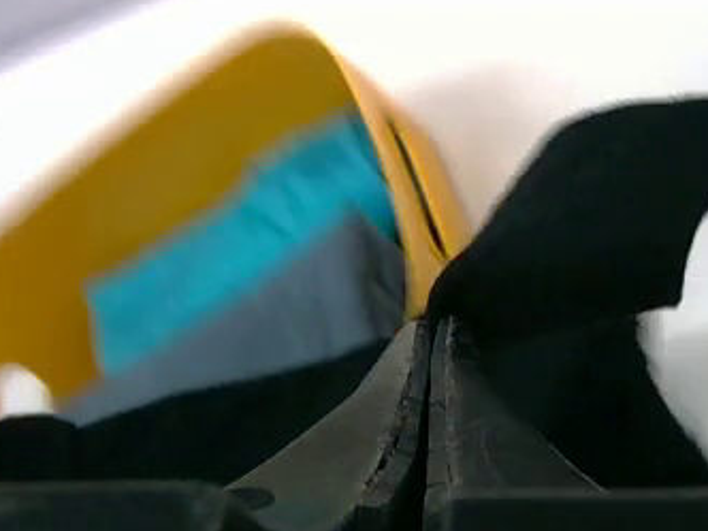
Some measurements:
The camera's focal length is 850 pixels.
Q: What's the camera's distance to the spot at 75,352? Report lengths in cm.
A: 54.6cm
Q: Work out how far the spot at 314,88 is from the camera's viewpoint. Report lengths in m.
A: 0.425m
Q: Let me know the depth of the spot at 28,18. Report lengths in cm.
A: 71.0cm
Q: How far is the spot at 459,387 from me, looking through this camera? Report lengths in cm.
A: 10.8cm
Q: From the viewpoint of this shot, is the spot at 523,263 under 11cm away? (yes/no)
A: no
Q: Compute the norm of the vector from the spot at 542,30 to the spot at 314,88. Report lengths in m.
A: 0.124m
